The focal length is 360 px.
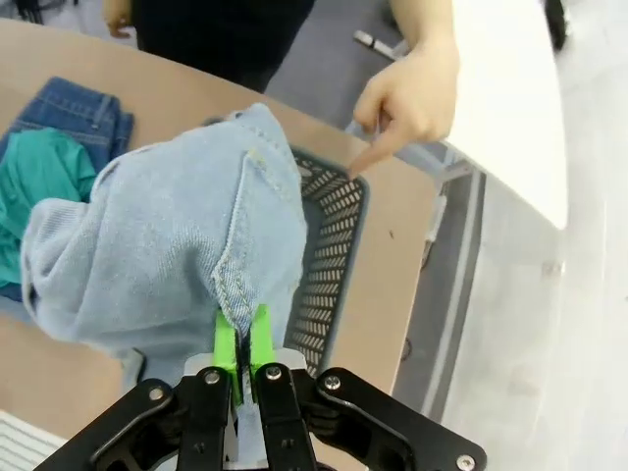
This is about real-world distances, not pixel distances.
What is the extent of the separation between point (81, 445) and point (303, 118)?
56.1cm

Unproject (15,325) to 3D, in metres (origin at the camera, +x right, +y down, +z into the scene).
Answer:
(-0.435, 0.121, 0.368)

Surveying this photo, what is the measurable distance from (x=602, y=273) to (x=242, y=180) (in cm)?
141.5

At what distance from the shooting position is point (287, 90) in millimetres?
1400

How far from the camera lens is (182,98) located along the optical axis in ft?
1.615

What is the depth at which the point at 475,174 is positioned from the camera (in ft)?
5.664

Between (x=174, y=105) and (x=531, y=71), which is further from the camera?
(x=531, y=71)

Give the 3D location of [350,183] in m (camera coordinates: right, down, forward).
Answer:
(0.049, -0.080, 0.470)

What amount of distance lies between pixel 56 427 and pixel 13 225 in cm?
30.1

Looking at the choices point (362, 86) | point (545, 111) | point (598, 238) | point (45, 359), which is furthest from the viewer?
point (362, 86)

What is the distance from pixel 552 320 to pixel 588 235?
372 millimetres

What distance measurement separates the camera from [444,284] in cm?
162.3

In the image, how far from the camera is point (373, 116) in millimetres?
303

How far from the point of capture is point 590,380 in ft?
3.091

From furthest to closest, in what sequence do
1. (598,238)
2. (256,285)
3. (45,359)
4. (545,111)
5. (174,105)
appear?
1. (598,238)
2. (545,111)
3. (174,105)
4. (45,359)
5. (256,285)

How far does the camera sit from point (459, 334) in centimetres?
165.2

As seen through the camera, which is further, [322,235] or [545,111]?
[545,111]

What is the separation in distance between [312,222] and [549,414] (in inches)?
50.64

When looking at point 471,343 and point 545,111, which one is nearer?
point 545,111

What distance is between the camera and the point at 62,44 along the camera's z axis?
1.381 ft

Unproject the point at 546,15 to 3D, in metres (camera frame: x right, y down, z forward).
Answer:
(1.117, -1.097, 1.175)

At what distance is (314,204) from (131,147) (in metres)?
0.295

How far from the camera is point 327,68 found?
1483mm
